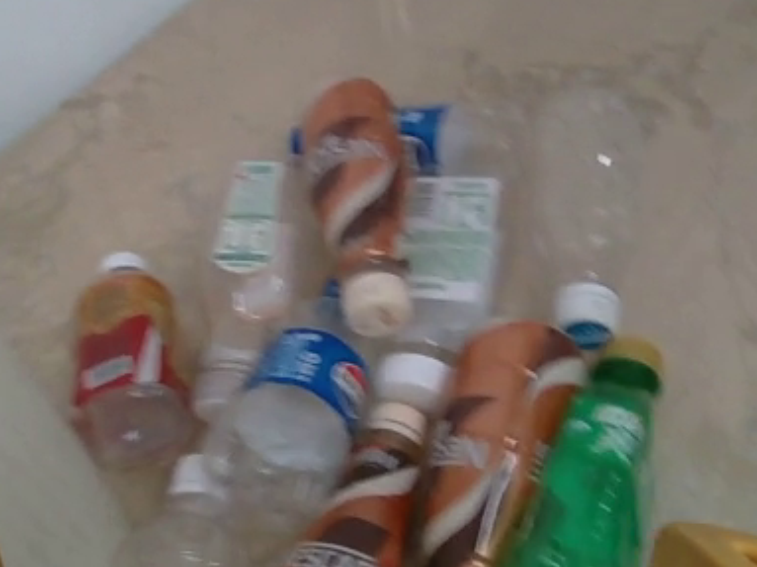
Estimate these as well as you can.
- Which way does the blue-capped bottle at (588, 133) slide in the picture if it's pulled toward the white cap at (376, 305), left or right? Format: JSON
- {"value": "left"}
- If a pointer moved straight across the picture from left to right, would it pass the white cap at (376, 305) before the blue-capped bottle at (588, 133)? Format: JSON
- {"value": "yes"}
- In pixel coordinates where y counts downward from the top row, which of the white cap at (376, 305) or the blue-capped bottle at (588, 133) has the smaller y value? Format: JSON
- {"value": "the blue-capped bottle"}
